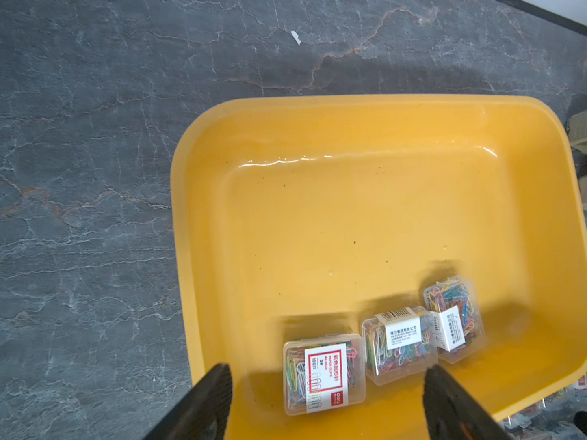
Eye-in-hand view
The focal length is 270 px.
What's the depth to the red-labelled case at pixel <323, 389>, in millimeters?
Somewhere near 220 millimeters.

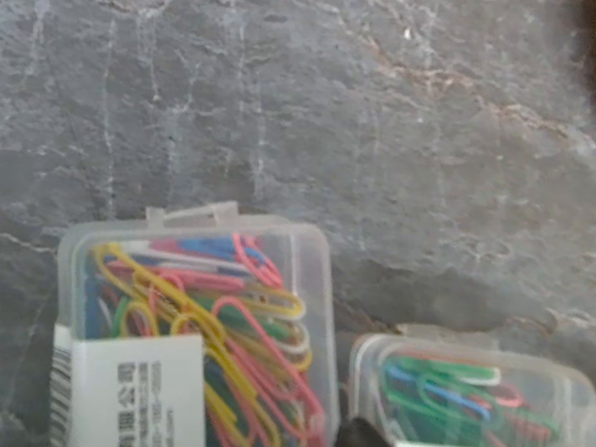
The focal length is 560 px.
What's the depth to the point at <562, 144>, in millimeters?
Somewhere near 176 millimeters.

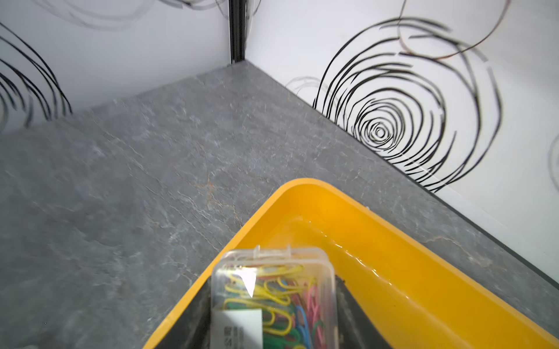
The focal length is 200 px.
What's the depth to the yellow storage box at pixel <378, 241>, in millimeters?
Somewhere near 222 millimeters.

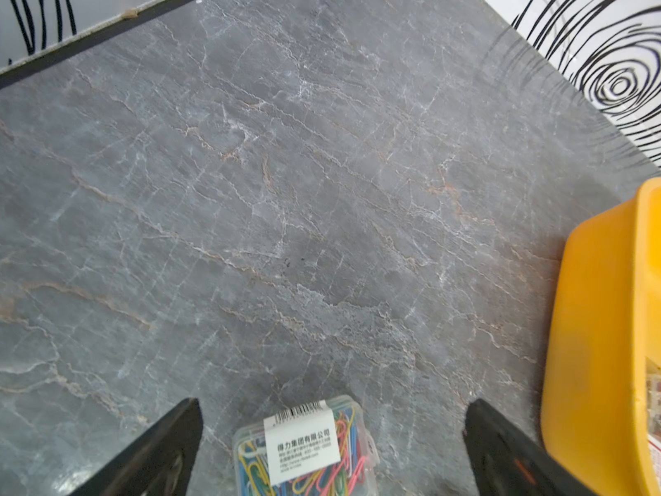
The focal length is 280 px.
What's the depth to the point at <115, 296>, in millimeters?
Somewhere near 157 millimeters.

